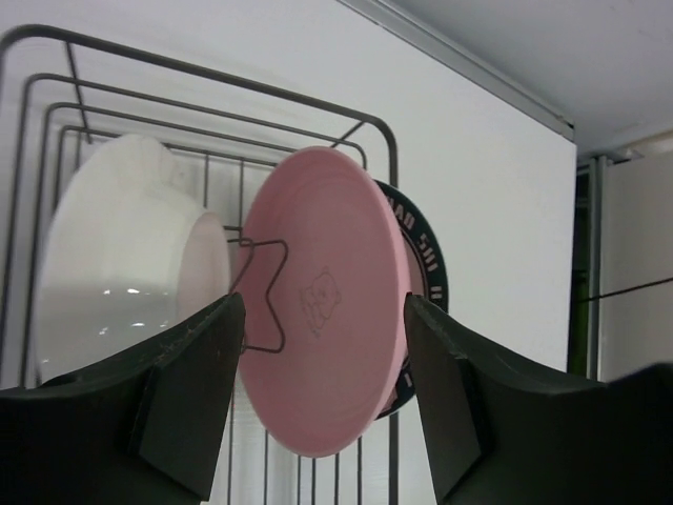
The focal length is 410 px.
From point (414, 133) to the pink plate at (337, 263) it is 0.279 m.
From the whitish plate at (116, 274) to the patterned plate at (426, 263) it is 0.179 m.
From point (151, 68) to point (587, 355) it is 0.834 m.
From point (590, 366) to point (415, 338) it is 0.791 m.
From point (627, 413) to point (220, 179) it is 0.356 m.
